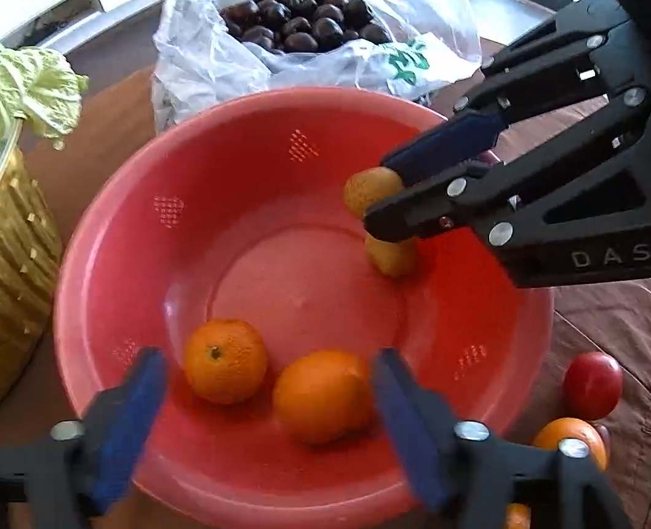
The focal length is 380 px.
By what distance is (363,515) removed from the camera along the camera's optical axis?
0.282ft

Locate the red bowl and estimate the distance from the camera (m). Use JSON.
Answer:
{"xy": [96, 257], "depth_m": 0.140}

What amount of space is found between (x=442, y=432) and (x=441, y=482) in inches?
0.51

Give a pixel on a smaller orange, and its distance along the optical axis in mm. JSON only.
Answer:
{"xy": [225, 361], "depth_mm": 141}

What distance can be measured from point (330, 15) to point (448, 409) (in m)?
0.312

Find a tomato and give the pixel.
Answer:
(592,384)

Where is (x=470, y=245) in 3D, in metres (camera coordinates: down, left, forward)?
(-0.008, -0.064, 0.158)

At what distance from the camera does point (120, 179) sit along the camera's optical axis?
15.9 centimetres

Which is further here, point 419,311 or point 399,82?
point 399,82

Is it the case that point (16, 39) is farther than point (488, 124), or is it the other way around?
point (16, 39)

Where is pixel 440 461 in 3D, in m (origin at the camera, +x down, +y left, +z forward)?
(0.039, -0.024, 0.067)

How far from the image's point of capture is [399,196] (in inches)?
5.21

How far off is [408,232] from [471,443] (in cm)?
8.5

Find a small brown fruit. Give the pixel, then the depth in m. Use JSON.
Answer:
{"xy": [367, 189], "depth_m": 0.152}

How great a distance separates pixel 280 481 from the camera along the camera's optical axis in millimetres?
102

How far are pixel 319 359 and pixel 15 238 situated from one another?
167mm

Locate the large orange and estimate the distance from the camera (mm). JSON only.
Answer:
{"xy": [323, 395], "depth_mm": 129}

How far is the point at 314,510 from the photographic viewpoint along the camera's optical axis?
88 millimetres

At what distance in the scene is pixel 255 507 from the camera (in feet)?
0.290

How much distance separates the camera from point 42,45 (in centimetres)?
114.4

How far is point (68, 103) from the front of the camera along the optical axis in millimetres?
168

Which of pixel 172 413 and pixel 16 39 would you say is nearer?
pixel 172 413
